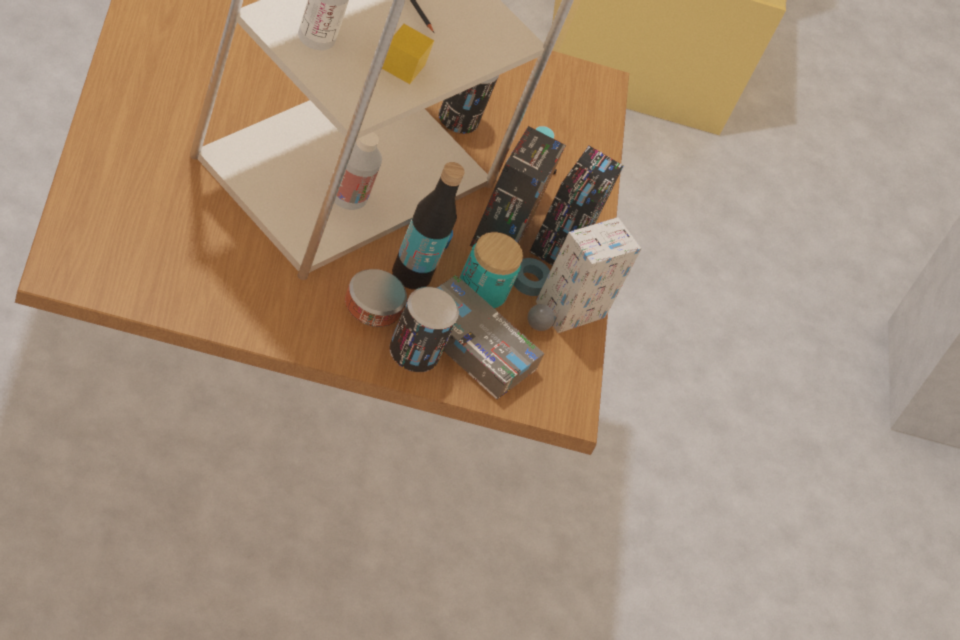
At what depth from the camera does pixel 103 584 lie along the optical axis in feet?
12.433

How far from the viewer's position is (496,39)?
3196 mm

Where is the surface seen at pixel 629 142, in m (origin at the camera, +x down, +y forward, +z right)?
(-0.385, 4.839, 0.324)

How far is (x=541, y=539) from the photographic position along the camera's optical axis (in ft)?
13.484

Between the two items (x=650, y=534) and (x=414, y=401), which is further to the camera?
(x=650, y=534)

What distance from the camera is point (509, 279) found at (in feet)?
10.596

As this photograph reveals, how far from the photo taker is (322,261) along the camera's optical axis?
3.229 m

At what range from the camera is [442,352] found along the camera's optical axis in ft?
10.380

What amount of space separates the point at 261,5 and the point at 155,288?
422mm

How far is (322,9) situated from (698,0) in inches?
69.88

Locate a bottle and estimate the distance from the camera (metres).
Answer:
(360, 173), 3.245 metres

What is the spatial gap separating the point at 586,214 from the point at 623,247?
0.097 metres

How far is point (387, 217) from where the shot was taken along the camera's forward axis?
331.8 cm

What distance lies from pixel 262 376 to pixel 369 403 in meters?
0.207

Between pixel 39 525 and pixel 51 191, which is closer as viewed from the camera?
pixel 51 191

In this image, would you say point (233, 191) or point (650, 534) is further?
point (650, 534)

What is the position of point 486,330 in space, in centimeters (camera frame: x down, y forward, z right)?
(1.5, 320.0, 0.9)

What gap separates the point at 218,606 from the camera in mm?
3827
